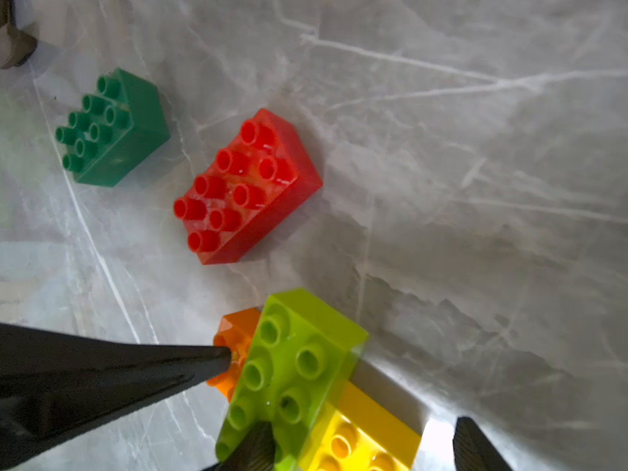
Before approaching the lime brick at x=296, y=366, how far must I move horizontally and vertically to be lined up?
(a) left 1.9 cm; up 2.1 cm
(b) left 1.9 cm; down 2.1 cm
=> a
Could you estimate how far the lime brick at x=296, y=366 is from the camera?
(a) 43.6 cm
(b) 20.1 cm
(c) 9.2 cm
(d) 4.2 cm
=> c
sideways move needed to align with the orange brick at x=239, y=327?
(a) right 5.2 cm
(b) left 5.2 cm
=> b
What is the forward (approach-axis) distance from the jaw tips to the orange brick at x=239, y=327?
(a) 4.3 cm
(b) 7.1 cm
(c) 2.6 cm
=> a
